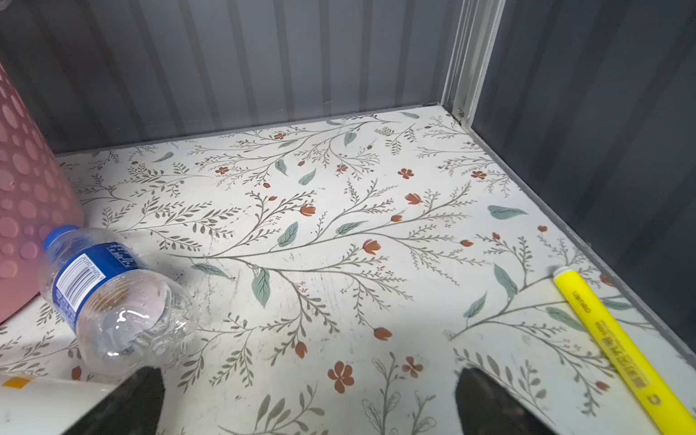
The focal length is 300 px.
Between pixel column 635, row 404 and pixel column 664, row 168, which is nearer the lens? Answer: It's pixel column 635, row 404.
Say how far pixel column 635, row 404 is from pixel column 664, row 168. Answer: Looks like 167 mm.
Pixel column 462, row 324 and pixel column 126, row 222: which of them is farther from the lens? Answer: Pixel column 126, row 222 is further away.
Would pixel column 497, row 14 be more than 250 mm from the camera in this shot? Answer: Yes
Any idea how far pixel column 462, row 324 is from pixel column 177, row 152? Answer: They're about 370 mm apart.
